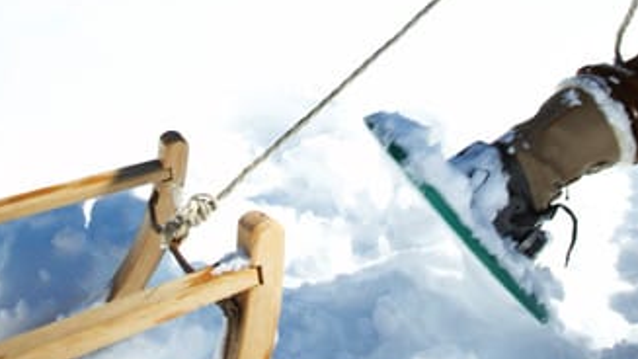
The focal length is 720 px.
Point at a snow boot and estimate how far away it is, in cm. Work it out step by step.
Position in the image: (545, 159)
Endpoints: (477, 213), (613, 100)
Size in the image = √((613 − 477)² + (213 − 100)²) = 177 px
Real size ≈ 30.9 cm
Distance = focal length × real size ÷ size in the image = 720 × 30.9 ÷ 177 = 125.7 cm
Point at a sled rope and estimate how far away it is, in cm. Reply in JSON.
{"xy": [211, 201], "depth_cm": 120.4}
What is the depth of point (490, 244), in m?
1.188
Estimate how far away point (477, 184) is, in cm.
121.5
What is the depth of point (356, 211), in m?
1.892
